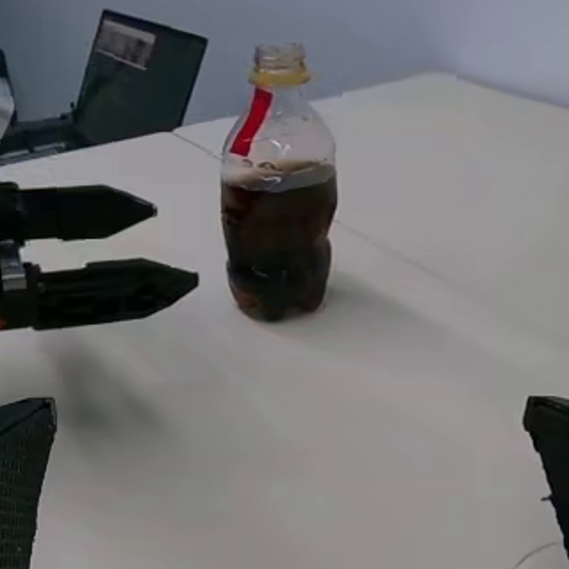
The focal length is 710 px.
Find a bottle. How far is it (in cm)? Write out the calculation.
Position in the image: (277, 170)
Edges: (279, 45), (279, 320)
Apparent size = 320 - 45 = 275 px
Actual size ≈ 14.9 cm
Depth = focal length × actual size / apparent size = 710 × 14.9 / 275 = 38.5 cm
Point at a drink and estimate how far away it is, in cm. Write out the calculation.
Position in the image: (277, 211)
Edges: (227, 240), (327, 240)
Apparent size = 327 - 227 = 100 px
Actual size ≈ 5.6 cm
Depth = focal length × actual size / apparent size = 710 × 5.6 / 100 = 39.8 cm
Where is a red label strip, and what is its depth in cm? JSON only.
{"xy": [261, 102], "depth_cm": 37.3}
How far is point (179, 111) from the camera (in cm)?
93.8
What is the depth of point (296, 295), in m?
0.409
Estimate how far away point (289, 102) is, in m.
0.373
